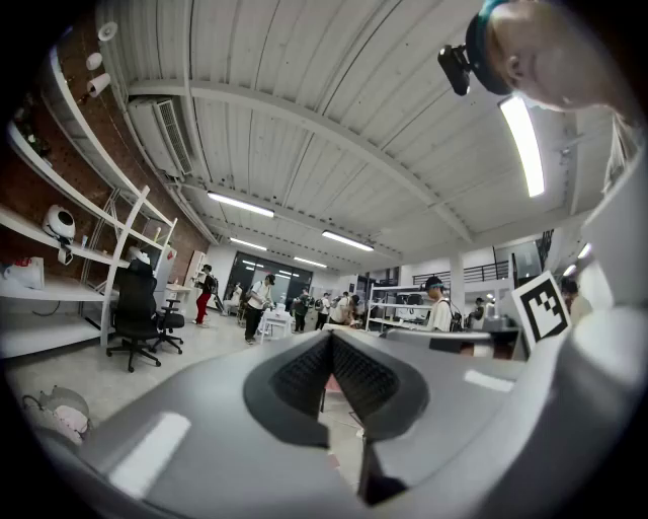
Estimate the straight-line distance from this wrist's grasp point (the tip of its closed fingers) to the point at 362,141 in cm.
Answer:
176.2

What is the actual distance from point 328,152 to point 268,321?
3.422 metres

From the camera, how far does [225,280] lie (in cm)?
489.0

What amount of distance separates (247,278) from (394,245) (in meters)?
4.876

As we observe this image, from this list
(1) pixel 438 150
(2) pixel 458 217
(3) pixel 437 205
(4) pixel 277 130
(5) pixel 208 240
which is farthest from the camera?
(5) pixel 208 240

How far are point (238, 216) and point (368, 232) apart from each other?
3.297 m

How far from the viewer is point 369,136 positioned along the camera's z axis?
130.7 centimetres

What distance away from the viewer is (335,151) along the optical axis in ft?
5.211

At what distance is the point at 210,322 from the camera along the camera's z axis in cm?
325.7

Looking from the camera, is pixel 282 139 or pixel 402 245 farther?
pixel 402 245

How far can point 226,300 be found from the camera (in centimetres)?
462.7

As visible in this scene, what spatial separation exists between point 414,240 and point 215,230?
608.6 cm

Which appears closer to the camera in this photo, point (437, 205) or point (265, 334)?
point (437, 205)

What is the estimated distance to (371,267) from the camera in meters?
4.978

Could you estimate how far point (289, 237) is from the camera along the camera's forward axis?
4.428 metres

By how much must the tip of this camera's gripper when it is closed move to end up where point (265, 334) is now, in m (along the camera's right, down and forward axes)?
(-1.731, 2.115, 3.725)

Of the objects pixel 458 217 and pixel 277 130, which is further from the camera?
pixel 458 217

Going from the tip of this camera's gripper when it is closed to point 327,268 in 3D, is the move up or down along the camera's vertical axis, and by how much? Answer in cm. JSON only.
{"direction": "down", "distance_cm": 33.6}

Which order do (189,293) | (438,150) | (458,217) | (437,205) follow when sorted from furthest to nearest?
(189,293)
(458,217)
(437,205)
(438,150)

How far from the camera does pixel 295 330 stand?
4.717 meters

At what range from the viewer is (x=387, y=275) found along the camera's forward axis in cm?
560.3

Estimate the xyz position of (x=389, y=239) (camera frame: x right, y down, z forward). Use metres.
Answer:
(1.473, -0.408, 3.448)

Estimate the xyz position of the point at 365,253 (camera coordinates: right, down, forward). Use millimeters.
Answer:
(1150, -91, 4542)

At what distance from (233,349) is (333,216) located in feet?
10.587

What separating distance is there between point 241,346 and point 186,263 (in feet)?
10.366

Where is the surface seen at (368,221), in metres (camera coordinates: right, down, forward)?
(0.808, -0.702, 2.911)

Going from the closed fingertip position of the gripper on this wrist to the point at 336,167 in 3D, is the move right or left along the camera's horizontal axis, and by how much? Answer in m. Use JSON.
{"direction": "right", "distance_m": 0.116}
